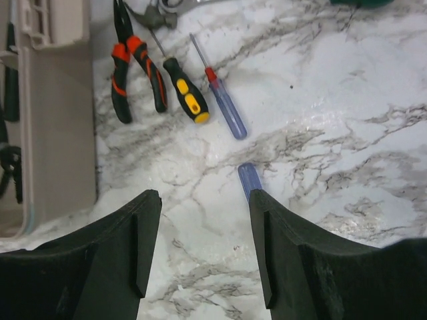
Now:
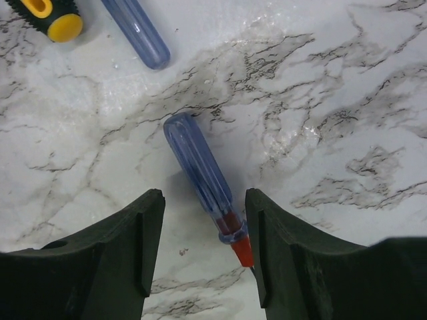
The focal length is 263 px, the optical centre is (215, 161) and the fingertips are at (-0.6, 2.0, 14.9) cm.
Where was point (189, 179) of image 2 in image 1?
[245, 200]
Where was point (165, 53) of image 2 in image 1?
[244, 132]
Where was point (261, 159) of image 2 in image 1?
[290, 195]
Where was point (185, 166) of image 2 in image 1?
[245, 190]
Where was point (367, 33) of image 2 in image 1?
[355, 132]
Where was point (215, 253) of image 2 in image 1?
[254, 252]
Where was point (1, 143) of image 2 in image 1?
[154, 167]
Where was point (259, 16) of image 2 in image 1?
[295, 119]
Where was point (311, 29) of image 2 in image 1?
[323, 127]
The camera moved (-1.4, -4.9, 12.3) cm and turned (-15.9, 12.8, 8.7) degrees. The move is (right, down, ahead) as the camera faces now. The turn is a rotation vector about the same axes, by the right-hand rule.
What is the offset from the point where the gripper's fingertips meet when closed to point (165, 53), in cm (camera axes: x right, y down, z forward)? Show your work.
In image 1: (244, 132)
Lens distortion: small
Without the rotation = (244, 132) rotated by (15.9, -12.8, -8.7) degrees = (174, 54)
Parallax in x = 174 - 165 = 9 px, too small to triangulate
Depth by eye: about 13.7 cm
Right of the camera = (x - centre x) * depth / focal length = (165 - 215) * 13.7 / 263 = -2.6 cm
Down from the camera = (y - centre y) * depth / focal length = (53 - 161) * 13.7 / 263 = -5.6 cm
Offset = (right, down, depth) - fingertips = (-2.6, -5.6, 13.7) - (-0.6, 2.0, 14.9) = (-2.0, -7.6, -1.2) cm
Between the fingers? no
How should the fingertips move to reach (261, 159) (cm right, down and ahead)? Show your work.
In image 1: (290, 195)
Lens distortion: small
Without the rotation = (290, 195) rotated by (15.9, -12.8, -8.7) degrees = (228, 115)
Parallax in y = 115 - 159 = -44 px
Pixels from centre = 115 - 161 = -46 px
Depth = (focal length * move down - pixels from centre * move ahead) / parallax = (263 * (-4.9) - (-46) * 12.3) / (-44) = (-1288.7 - (-565.8)) / (-44) = -722.9 / (-44) = 16.4 cm
Right of the camera = (x - centre x) * depth / focal length = (261 - 215) * 16.4 / 263 = 2.9 cm
Down from the camera = (y - centre y) * depth / focal length = (159 - 161) * 16.4 / 263 = -0.1 cm
Offset = (right, down, depth) - fingertips = (2.9, -0.1, 16.4) - (-0.6, 2.0, 14.9) = (3.5, -2.1, 1.5) cm
Between the fingers? no
